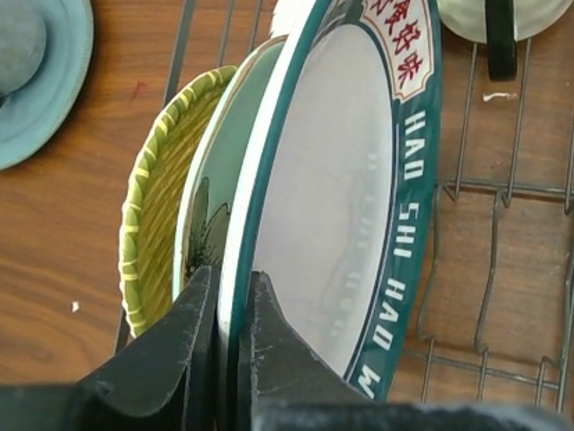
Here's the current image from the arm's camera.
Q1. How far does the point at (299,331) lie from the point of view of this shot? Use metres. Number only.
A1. 0.101

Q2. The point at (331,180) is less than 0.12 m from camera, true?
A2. nope

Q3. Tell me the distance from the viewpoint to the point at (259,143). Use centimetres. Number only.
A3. 10.9

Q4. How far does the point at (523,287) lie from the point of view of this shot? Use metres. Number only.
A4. 0.334

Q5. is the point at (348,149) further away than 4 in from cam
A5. yep

